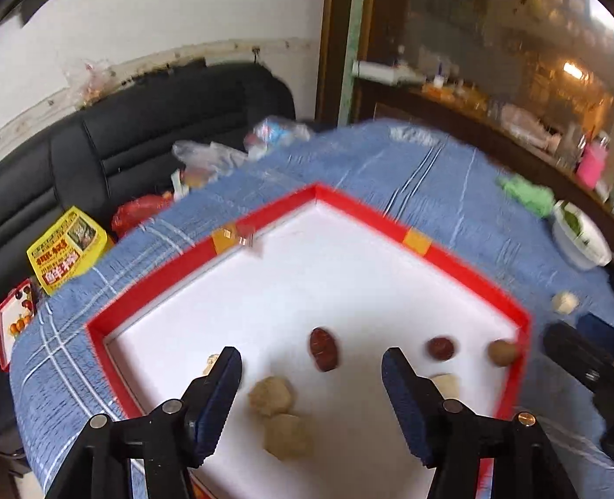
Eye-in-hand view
Between point <264, 389> and point <468, 193>, what's closest to the camera? Point <264, 389>
What is the distance between point <515, 331> and point <154, 296>, measured point to point? 32.1 cm
Tell me the distance from the viewpoint to point <515, 331>. 19.0 cm
